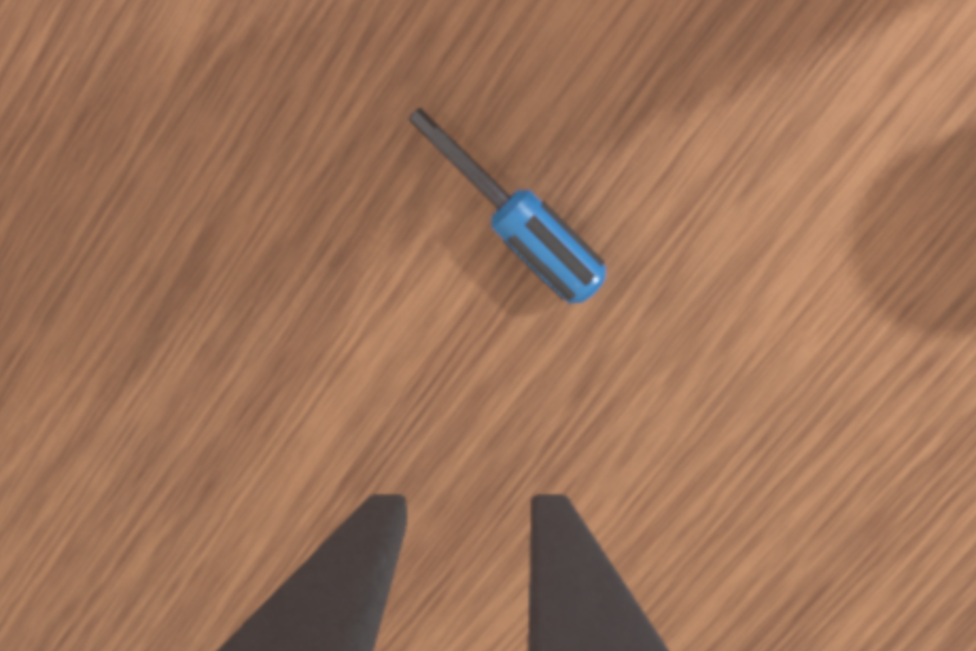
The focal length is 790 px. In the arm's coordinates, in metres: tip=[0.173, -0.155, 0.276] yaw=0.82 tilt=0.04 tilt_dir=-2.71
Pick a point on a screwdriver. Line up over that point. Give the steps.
Screwdriver: at (525, 223)
Spot straight below the gripper: (530, 222)
Offset right in the image ~ -0.001 m
Offset up in the image ~ -0.001 m
Image right, in the arm's axes = (cos(yaw), sin(yaw)) = (cos(0.82), sin(0.82)) = (0.682, 0.731)
Image up, in the arm's axes = (-sin(yaw), cos(yaw)) = (-0.731, 0.682)
Move = offset right * image right + offset up * image up = -0.001 * (0.682, 0.731) + (-0.001) * (-0.731, 0.682) = (0.000, -0.001) m
Goal = tip + move = (0.173, -0.155) + (0.000, -0.001) = (0.173, -0.156) m
Length of the move = sqrt(0.000**2 + (-0.001)**2) = 0.001 m
Lined up already (within 0.02 m)? 0.001 < 0.02, so yes
